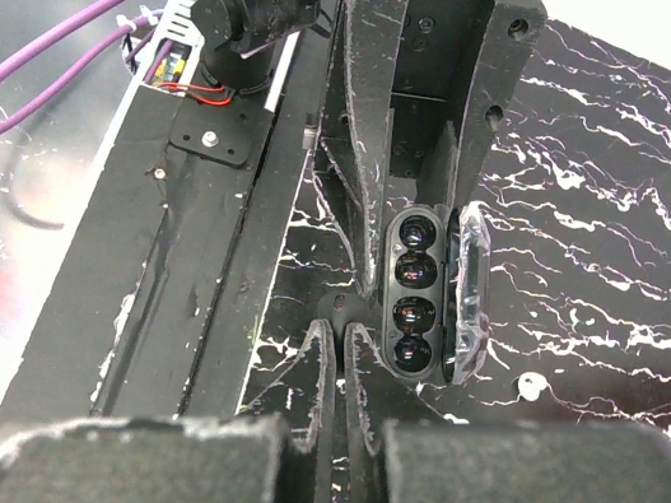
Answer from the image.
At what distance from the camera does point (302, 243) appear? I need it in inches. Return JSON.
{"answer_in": 17.8}

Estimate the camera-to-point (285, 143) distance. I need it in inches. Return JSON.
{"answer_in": 19.1}

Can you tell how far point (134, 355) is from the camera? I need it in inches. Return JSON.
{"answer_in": 15.1}

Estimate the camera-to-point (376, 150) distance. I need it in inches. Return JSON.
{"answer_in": 7.7}

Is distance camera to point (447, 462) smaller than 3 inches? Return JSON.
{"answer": true}

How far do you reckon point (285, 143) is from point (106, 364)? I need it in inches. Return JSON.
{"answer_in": 9.9}

